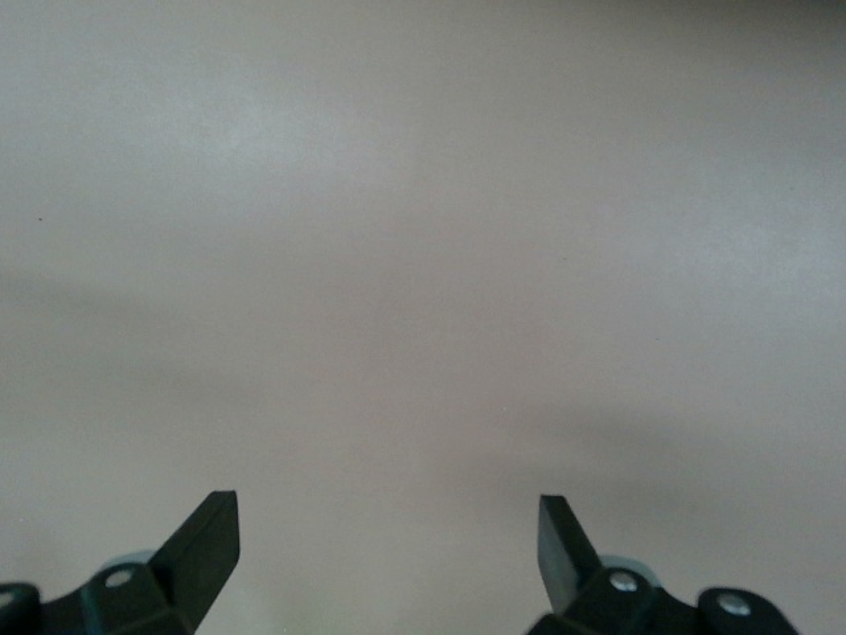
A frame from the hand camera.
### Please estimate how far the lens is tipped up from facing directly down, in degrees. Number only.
8

